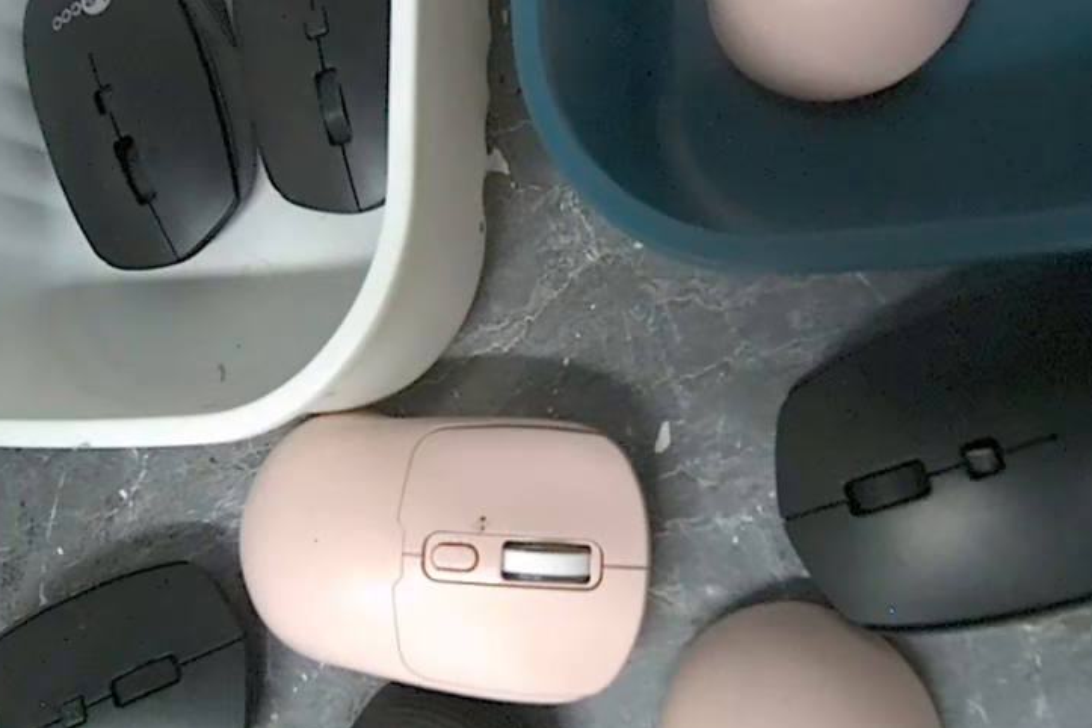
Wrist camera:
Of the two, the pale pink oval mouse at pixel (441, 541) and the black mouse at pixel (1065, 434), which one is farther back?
the pale pink oval mouse

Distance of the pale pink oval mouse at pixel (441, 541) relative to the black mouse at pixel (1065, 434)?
~12.5 cm

